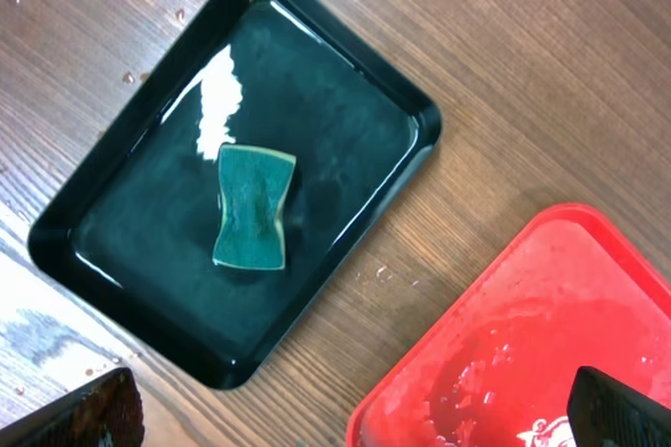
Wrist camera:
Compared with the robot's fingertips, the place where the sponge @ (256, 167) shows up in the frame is higher.
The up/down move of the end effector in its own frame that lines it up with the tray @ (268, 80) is 0.036 metres up.
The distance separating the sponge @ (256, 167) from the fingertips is 0.245 metres.
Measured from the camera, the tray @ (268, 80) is 0.338 metres away.
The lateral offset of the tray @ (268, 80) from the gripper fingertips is 0.069 metres to the left.
